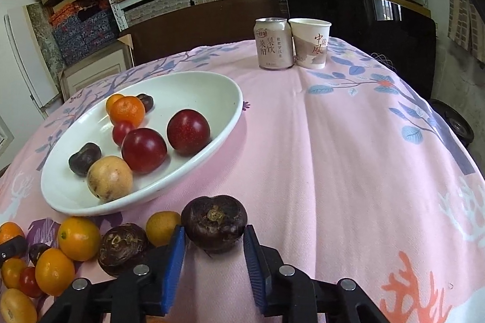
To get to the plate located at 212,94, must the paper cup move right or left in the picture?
left
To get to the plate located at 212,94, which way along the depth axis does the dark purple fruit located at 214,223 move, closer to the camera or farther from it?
farther
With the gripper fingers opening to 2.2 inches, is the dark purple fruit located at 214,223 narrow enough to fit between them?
yes
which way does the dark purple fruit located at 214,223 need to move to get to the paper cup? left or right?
right
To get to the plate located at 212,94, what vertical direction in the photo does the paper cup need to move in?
down
